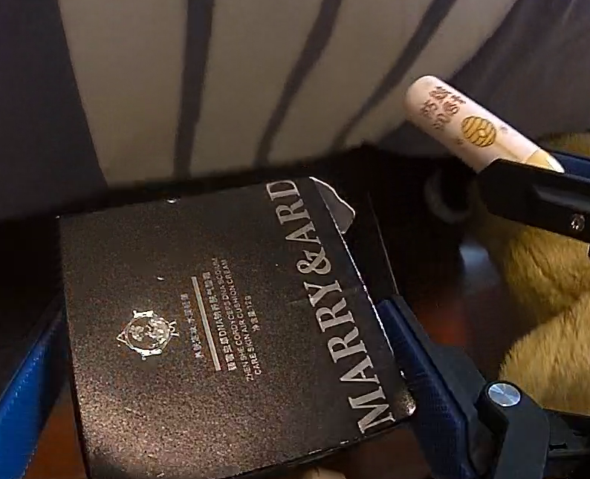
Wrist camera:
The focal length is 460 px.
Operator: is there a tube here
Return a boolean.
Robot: true
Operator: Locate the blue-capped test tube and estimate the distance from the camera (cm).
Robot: I can't answer that: there isn't a blue-capped test tube in the photo.
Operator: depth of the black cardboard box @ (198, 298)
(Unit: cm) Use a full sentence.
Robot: The z-distance from the camera to the black cardboard box @ (198, 298) is 9.7cm.
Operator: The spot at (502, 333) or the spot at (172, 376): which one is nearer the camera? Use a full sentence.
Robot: Weighing the spot at (502, 333) against the spot at (172, 376) for camera distance, the nearer is the spot at (172, 376).
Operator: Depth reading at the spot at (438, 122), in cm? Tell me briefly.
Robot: The depth at the spot at (438, 122) is 15.2cm.
